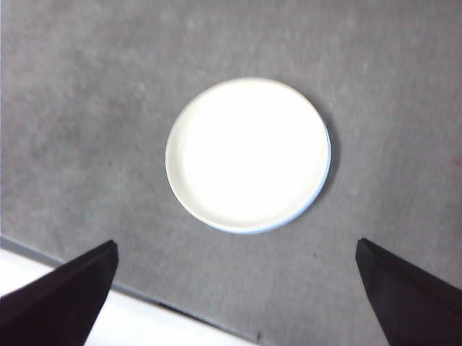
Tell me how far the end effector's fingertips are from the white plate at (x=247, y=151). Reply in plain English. From the end effector fingertips to the white plate at (x=247, y=151) it is 310 millimeters.
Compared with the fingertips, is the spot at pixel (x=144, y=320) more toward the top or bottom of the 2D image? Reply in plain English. The spot at pixel (x=144, y=320) is closer to the bottom edge than the fingertips.
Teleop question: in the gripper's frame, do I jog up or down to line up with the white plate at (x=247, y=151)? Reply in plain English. To aim directly at the white plate at (x=247, y=151), the end effector must shift, in its own frame, down.
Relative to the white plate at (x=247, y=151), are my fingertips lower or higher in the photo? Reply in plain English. In the photo, the fingertips appear lower than the white plate at (x=247, y=151).
